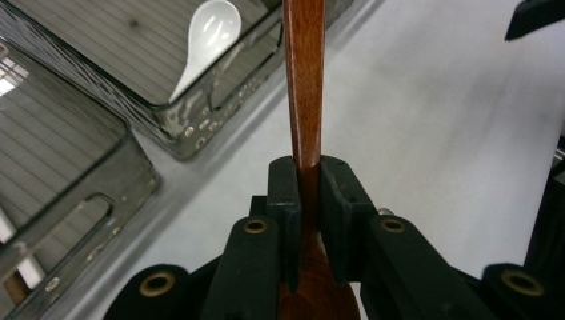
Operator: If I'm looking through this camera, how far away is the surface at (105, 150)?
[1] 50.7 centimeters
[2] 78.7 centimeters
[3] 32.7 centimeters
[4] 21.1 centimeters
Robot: [4] 21.1 centimeters
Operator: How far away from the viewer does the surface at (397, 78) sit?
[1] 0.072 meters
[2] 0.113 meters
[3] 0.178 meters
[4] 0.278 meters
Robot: [4] 0.278 meters
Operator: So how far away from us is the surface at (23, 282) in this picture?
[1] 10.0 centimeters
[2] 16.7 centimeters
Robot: [2] 16.7 centimeters
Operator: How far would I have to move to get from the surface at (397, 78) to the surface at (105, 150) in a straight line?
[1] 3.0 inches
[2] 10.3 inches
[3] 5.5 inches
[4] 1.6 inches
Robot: [2] 10.3 inches
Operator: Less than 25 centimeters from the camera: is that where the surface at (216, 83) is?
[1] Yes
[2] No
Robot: [1] Yes
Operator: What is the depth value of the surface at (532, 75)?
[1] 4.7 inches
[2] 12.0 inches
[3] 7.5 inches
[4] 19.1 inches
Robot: [2] 12.0 inches
